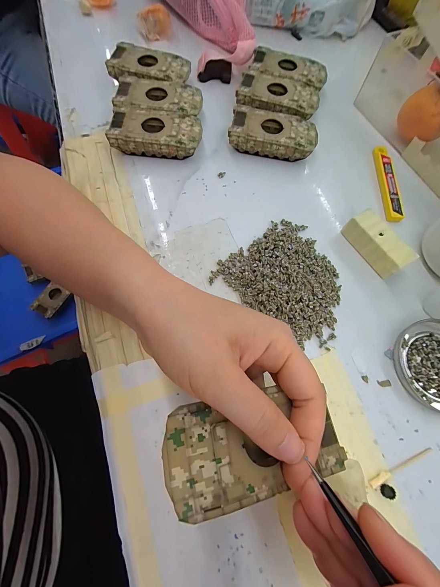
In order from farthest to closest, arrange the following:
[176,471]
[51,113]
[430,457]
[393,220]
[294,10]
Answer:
[51,113] > [294,10] > [393,220] > [430,457] > [176,471]

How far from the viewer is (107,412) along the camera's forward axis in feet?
0.66

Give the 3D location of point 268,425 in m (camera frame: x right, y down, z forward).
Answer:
(0.022, 0.061, 0.117)

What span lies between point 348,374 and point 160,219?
0.23 metres

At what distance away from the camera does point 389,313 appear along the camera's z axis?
0.24m

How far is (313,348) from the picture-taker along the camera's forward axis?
0.23m

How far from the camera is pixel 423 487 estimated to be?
0.635 feet

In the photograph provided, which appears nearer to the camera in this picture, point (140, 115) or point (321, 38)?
point (140, 115)

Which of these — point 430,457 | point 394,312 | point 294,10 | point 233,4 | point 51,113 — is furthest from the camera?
point 51,113

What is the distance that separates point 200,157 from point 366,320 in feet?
0.81

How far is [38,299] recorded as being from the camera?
0.50m

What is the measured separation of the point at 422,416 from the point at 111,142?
1.286ft

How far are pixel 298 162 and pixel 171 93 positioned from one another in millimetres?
167

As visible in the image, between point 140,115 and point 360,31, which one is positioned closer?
point 140,115

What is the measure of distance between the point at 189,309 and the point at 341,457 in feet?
0.39

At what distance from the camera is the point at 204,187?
281 mm

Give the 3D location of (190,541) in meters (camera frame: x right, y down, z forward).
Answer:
(-0.020, 0.170, 0.175)

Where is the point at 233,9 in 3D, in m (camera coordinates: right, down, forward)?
(0.017, -0.357, 0.320)

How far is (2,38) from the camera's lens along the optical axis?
0.59 meters

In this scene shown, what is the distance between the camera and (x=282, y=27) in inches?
15.12

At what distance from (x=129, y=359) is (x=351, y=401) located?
18.8 cm

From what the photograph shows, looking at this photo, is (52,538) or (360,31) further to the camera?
(360,31)

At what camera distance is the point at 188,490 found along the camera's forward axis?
0.12 meters
